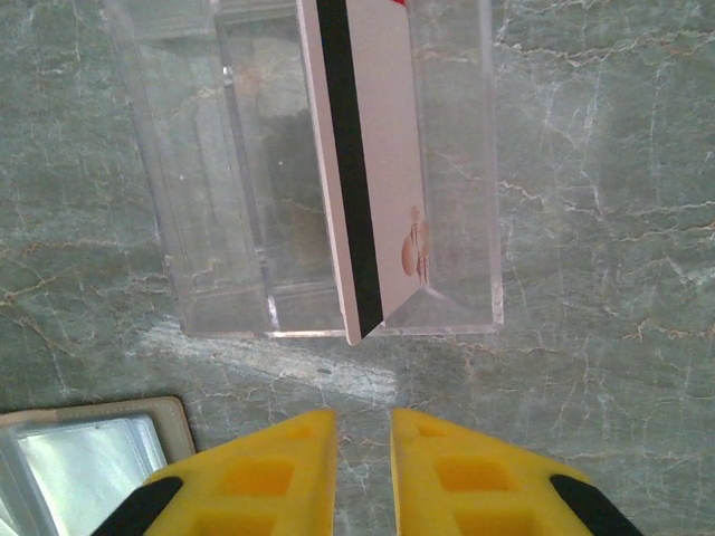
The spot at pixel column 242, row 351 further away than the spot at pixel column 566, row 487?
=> yes
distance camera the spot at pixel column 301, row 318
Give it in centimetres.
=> Close to 19 cm.
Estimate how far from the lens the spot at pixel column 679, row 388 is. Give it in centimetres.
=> The camera is 20 cm from the spot at pixel column 679, row 388.
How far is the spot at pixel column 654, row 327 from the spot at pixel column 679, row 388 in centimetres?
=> That's roughly 3 cm.
